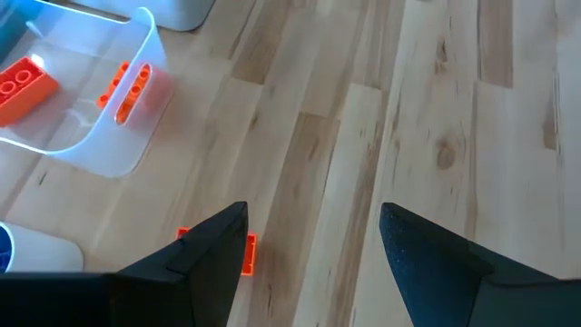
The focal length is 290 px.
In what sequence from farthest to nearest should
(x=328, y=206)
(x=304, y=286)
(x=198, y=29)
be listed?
(x=198, y=29) > (x=328, y=206) > (x=304, y=286)

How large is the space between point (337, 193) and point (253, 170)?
0.081 meters

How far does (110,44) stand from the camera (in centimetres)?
32.2

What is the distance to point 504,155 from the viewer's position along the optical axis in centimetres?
29.4

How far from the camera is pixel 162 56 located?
0.872 ft

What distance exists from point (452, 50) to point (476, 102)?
0.070 meters

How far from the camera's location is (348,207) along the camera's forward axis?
0.887 feet

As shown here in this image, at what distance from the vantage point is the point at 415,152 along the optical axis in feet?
0.958

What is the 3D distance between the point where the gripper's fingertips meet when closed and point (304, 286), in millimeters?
159

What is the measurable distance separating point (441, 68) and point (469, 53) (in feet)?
0.144

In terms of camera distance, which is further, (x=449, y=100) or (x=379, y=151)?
(x=449, y=100)

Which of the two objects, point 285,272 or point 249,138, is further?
point 249,138

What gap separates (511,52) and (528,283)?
390 millimetres

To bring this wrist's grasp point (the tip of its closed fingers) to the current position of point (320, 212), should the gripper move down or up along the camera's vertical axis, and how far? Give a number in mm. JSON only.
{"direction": "down", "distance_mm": 23}

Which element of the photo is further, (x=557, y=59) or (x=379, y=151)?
(x=557, y=59)

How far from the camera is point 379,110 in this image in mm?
307

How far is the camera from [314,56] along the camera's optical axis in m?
0.328

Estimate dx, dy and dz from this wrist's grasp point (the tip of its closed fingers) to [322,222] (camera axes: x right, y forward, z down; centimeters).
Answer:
(1.7, 15.6, 3.1)

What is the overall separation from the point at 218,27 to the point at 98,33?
5.23 inches

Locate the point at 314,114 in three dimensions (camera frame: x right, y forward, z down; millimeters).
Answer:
(23, 302, -53)

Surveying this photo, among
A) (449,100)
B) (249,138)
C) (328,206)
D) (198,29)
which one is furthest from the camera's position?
(198,29)

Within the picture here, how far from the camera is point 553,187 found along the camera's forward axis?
284mm

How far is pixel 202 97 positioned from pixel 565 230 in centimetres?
37.1

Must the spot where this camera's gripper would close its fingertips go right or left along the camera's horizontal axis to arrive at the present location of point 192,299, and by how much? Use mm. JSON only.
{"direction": "left", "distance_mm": 30}

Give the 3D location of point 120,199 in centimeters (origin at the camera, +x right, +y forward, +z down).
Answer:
(-15.6, 26.6, 3.0)

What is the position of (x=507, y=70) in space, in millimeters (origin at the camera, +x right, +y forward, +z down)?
(243, 330, -109)

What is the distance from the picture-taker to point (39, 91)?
27.9cm
